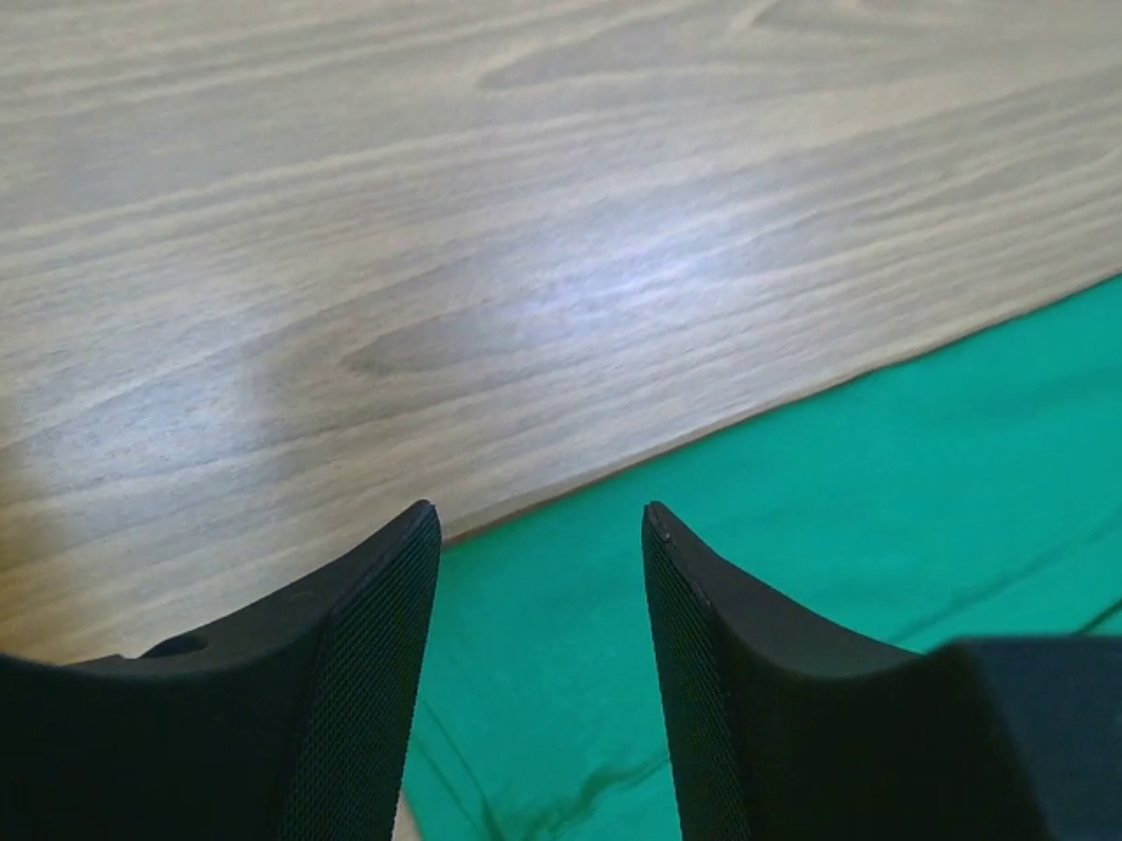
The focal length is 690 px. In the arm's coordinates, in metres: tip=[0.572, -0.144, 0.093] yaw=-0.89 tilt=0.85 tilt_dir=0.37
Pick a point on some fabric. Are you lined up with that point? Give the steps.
Fabric: pixel (933, 500)
Where the gripper would land if lowered vertically: (473, 463)
Gap right in the image ≈ 0.186 m
Gap up in the image ≈ -0.025 m
Image right, in the arm's axes = (cos(yaw), sin(yaw)) = (cos(-0.89), sin(-0.89)) = (0.629, -0.777)
Image up, in the arm's axes = (-sin(yaw), cos(yaw)) = (0.777, 0.629)
Move = gap right · image right + gap up · image up = 0.186 · (0.629, -0.777) + (-0.025) · (0.777, 0.629) = (0.098, -0.160) m
Target = tip + move = (0.572, -0.144) + (0.098, -0.160) = (0.670, -0.304) m
Length of the move = √(0.098² + (-0.160)²) = 0.188 m
Lined up (within 0.02 m)? 0.188 ≥ 0.02, so no
